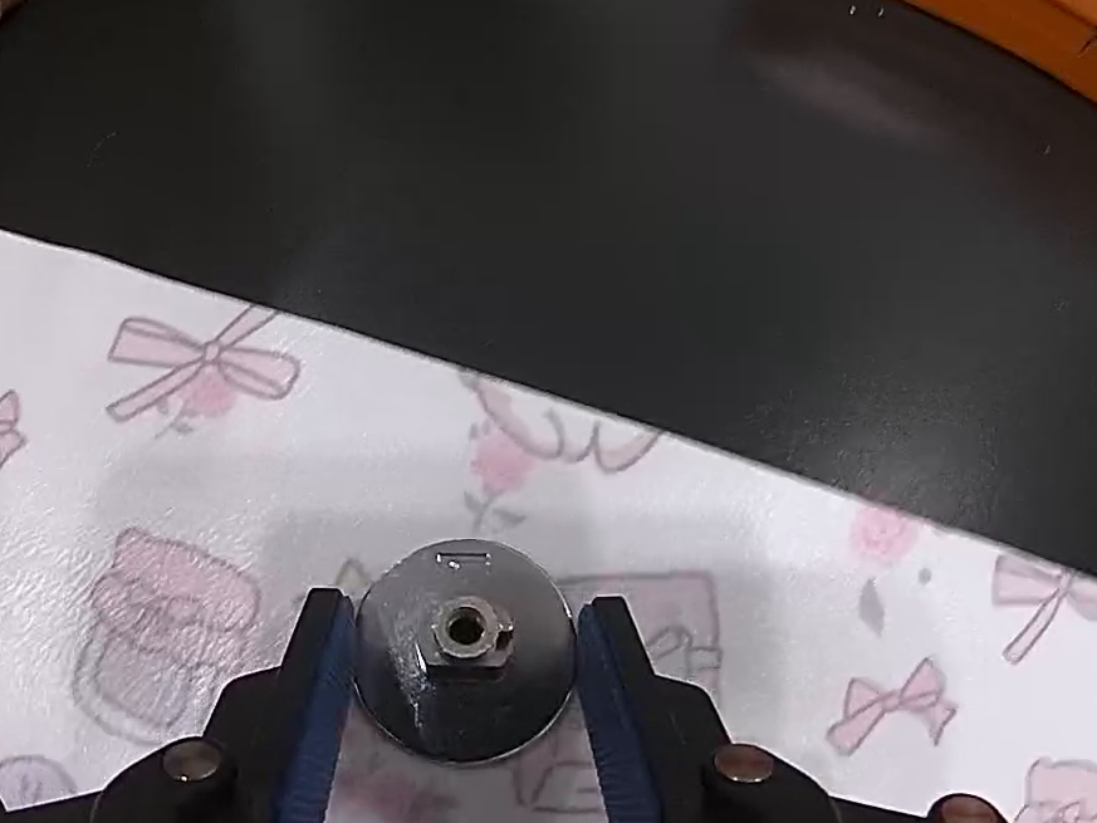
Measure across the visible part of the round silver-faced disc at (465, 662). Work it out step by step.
True size ≈ 3.8 cm
Edges: (465, 539), (465, 763)
Apparent size = 763 - 539 = 224 px
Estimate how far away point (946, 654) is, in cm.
12.5
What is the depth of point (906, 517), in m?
0.135
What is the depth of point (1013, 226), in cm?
16.4
